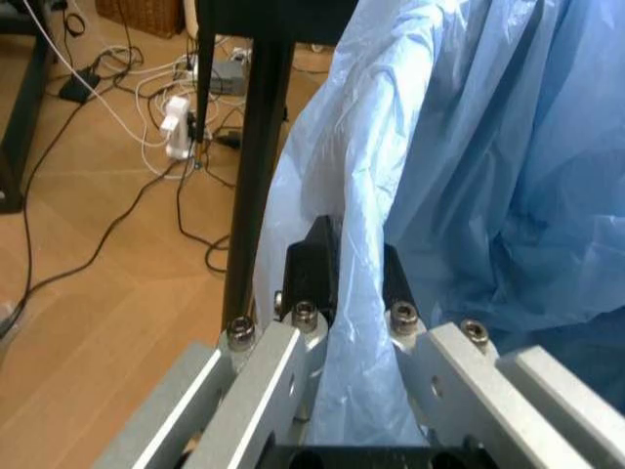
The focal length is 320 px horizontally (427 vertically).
What's the distance to the spot at pixel 130,278 from the camera position? Report lengths in inches. Roughly is fine. Tell me briefly. Answer: Roughly 35in from the viewpoint.
Tell me the distance between the spot at pixel 305,62 and the spot at pixel 150,226. Report lengths in inches. Roughly is fine. Tell me briefly. Answer: 49in or so.
Which lies at a shorter distance from the camera: the spot at pixel 305,62 or the spot at pixel 150,226? Tell me briefly. Answer: Closer: the spot at pixel 150,226
Estimate depth: the spot at pixel 102,71. Report lengths in inches. Roughly is fine. Tell me briefly. Answer: 55in.
